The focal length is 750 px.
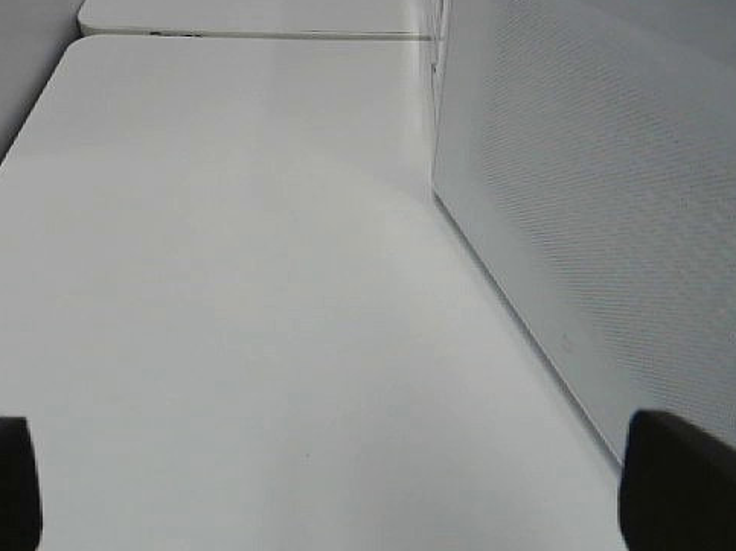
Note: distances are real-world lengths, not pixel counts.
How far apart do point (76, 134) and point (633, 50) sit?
1.446 ft

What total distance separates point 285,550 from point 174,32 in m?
0.501

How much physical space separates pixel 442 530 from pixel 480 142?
0.714 ft

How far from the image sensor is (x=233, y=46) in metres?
0.666

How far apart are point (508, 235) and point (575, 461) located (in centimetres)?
13.2

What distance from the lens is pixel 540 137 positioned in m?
0.378

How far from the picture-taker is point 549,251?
39.9cm

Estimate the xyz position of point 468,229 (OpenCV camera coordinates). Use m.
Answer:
(0.065, -0.030, 0.492)

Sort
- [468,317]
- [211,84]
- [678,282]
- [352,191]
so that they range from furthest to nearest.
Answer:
[211,84]
[352,191]
[468,317]
[678,282]

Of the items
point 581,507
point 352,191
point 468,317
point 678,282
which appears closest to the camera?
point 678,282

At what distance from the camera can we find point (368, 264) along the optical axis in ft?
1.587

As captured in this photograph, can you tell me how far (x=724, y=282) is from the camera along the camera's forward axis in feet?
0.924

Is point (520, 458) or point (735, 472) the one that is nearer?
point (735, 472)

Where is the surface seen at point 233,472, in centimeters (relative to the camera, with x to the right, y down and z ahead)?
(-6.9, 10.2, 38.5)

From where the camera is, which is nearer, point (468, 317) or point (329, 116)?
point (468, 317)

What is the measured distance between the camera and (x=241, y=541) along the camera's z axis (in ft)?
1.184

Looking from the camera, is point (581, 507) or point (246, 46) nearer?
point (581, 507)

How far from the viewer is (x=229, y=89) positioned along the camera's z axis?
2.042ft

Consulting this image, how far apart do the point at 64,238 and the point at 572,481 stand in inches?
14.01

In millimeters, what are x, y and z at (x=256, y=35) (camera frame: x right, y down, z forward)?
(-101, -217, 677)

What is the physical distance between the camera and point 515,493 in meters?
0.376

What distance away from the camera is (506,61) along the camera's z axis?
396 millimetres

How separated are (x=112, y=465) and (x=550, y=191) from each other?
0.265 metres
